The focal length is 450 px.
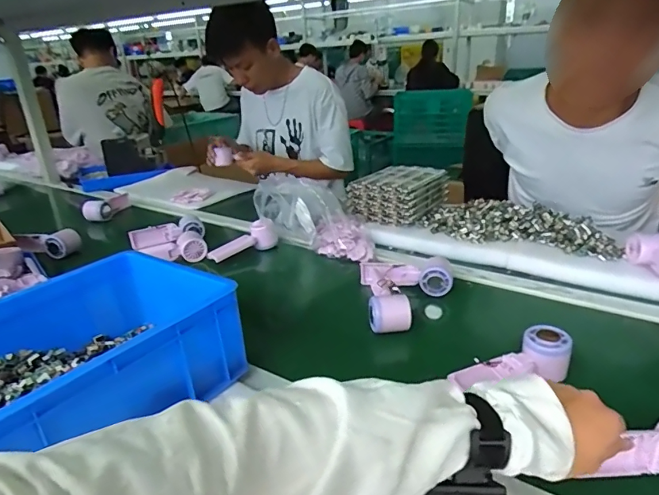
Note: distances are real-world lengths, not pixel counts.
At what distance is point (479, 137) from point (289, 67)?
61.6cm

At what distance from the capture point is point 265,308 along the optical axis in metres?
0.989

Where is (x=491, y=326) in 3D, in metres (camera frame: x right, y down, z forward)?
(0.405, 0.196, 1.126)

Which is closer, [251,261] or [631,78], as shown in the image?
[631,78]

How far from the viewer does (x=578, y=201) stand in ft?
3.172

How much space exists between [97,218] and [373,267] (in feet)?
2.607

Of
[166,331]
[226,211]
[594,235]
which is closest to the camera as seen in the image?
[166,331]

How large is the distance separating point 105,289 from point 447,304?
0.794m

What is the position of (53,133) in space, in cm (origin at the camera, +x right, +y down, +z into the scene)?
(-152.8, -62.9, 249.6)

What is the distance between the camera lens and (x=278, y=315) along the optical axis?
995 millimetres

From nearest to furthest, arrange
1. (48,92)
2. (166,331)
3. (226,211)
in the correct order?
(166,331), (226,211), (48,92)

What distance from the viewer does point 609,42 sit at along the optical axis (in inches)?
27.87

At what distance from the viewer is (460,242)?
0.925 m

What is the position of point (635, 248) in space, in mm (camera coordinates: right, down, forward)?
(526, 1, 773)

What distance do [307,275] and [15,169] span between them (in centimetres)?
134.5

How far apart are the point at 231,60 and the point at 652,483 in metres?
1.289

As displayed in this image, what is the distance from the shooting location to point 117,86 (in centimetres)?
190.7

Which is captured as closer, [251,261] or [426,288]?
[426,288]

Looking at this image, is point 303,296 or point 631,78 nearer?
point 631,78

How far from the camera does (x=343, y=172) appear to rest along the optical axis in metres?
1.514

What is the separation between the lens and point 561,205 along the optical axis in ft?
3.249

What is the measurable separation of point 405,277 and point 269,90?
0.836m

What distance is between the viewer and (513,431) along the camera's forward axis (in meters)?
0.343
